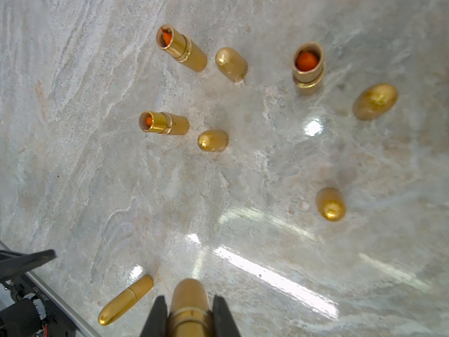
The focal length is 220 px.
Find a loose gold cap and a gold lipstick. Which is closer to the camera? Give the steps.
Loose gold cap: at (331, 204), depth ≈ 14.9 cm
Gold lipstick: at (189, 336), depth ≈ 6.8 cm
Compare the depths: 6.8 < 14.9
Closer: gold lipstick
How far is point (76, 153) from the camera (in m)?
0.324
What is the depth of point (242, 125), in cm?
20.6
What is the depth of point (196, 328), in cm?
7.2
